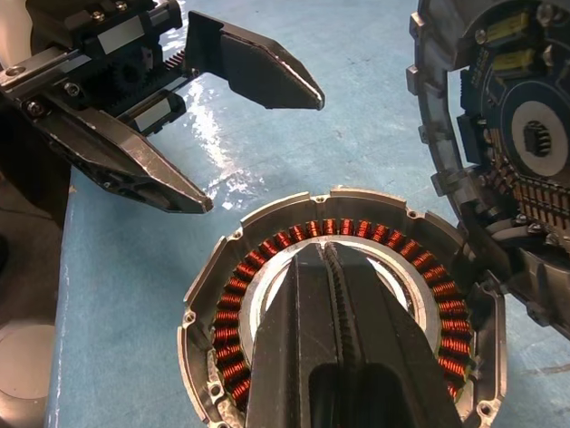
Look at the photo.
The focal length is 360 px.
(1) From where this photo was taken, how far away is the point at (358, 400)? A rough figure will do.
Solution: Roughly 6 centimetres.
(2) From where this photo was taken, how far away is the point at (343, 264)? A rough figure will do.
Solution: Roughly 8 centimetres.
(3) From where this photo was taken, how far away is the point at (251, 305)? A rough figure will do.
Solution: Roughly 10 centimetres.
